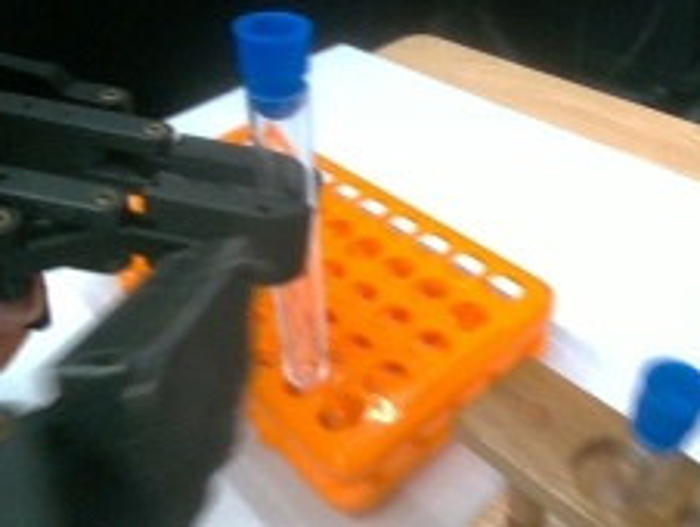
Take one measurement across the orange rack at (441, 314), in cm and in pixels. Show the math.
Physical span ≈ 13.1 cm
Opposite edges: (304, 479), (444, 227)
Apparent span = √((444 - 304)² + (479 - 227)²) = 288 px
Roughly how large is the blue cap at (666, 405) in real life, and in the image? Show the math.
Physical span ≈ 2.0 cm
Opposite edges: (647, 443), (686, 366)
Apparent span = √((686 - 647)² + (443 - 366)²) = 86 px
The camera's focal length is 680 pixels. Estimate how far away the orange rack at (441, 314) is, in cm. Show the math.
Depth = focal length × physical span / apparent span = 680 × 13.1 / 288 = 30.9 cm
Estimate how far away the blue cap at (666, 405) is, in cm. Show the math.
Depth = focal length × physical span / apparent span = 680 × 2.0 / 86 = 15.8 cm
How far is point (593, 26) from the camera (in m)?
1.544
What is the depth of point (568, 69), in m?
1.637
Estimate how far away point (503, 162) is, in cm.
46.0
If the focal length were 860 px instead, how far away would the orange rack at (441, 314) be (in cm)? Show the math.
Depth = focal length × physical span / apparent span = 860 × 13.1 / 288 = 39.1 cm
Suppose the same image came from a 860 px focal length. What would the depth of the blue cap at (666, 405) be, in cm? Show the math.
Depth = focal length × physical span / apparent span = 860 × 2.0 / 86 = 20.0 cm
